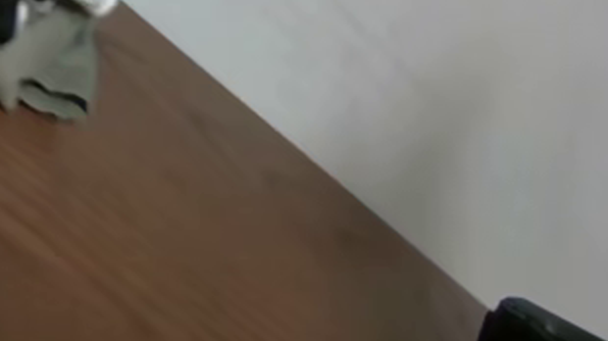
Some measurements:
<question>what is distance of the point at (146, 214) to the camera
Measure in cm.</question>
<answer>about 40.7 cm</answer>
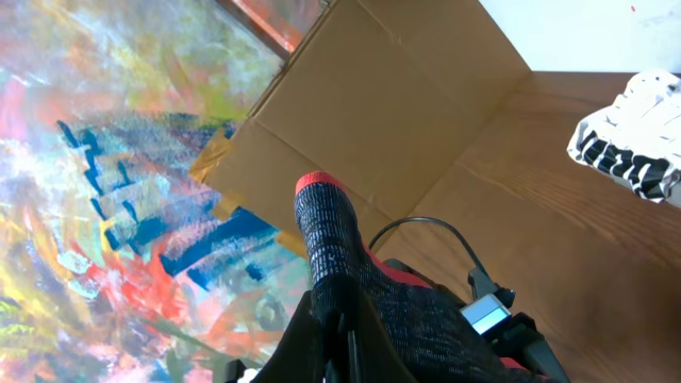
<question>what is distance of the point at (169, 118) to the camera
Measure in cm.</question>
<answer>about 86.2 cm</answer>
